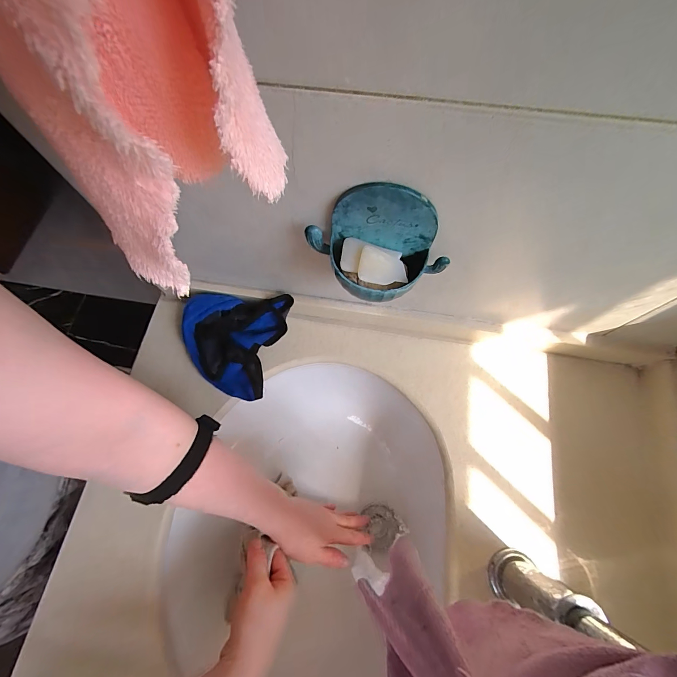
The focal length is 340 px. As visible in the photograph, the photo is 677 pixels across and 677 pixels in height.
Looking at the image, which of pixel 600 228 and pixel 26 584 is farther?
pixel 26 584

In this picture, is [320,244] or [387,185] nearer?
[387,185]

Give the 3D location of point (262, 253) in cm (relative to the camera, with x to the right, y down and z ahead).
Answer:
(-8.9, -10.0, 39.3)

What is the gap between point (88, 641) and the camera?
36.5 centimetres

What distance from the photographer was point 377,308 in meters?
0.454

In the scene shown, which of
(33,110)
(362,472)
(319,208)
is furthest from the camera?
(362,472)

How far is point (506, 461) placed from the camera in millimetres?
417

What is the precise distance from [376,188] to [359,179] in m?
0.016

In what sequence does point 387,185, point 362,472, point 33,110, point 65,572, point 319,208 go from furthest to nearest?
point 362,472 → point 65,572 → point 319,208 → point 387,185 → point 33,110

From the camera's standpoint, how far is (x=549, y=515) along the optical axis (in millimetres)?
395

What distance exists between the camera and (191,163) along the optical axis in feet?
0.442

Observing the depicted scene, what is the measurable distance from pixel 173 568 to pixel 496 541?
382 mm

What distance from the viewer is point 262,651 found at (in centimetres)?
30.9

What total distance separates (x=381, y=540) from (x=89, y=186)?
1.947 feet

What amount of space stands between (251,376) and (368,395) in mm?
200

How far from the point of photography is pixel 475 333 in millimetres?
455

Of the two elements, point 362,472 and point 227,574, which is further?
point 362,472

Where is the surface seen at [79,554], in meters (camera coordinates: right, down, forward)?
(-0.308, 0.257, 0.400)

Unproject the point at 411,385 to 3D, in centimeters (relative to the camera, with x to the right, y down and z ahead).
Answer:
(9.9, 6.4, 45.8)

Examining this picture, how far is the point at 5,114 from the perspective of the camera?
262mm

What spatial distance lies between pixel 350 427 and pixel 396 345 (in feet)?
0.582

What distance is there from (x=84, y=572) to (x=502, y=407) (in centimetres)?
54.4

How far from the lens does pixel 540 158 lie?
215 millimetres
